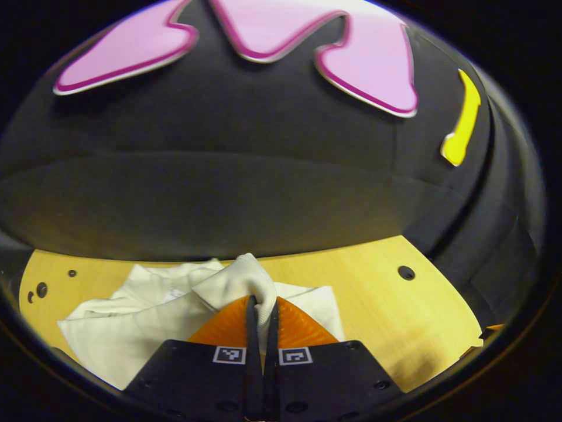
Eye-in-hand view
[request] How far from the camera would you say the cream fabric sleeve at (236,281) is?
[reply] ~14.3cm.
[request] Please give distance of the cream fabric sleeve at (236,281) from the light wooden table at (389,316).
[reply] ~30.4cm.
[request] What's the length of the vector from the spot at (236,350) to the spot at (226,138)?
[reply] ~15.8cm.
[request] In this picture, how far from the camera is the light wooden table at (389,316)?
[reply] ~25.1cm.
